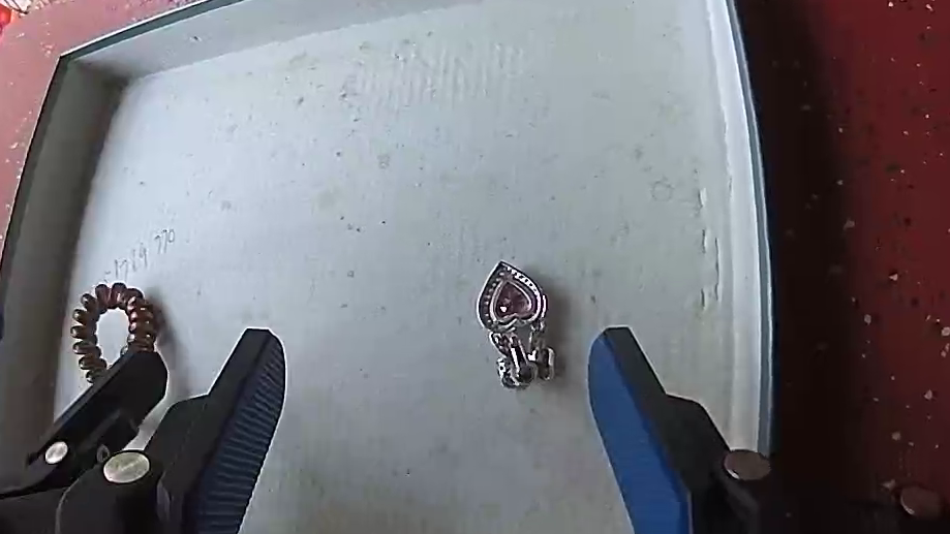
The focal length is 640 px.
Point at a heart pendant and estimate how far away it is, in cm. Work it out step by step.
Position in the image: (518, 319)
Endpoints: (497, 264), (537, 379)
Apparent size = √((537 − 497)² + (379 − 264)²) = 122 px
True size ≈ 3.3 cm
Depth = focal length × true size ÷ apparent size = 640 × 3.3 ÷ 122 = 17.3 cm
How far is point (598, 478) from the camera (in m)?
0.14
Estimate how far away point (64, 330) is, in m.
0.25
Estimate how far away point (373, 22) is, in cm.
23.0
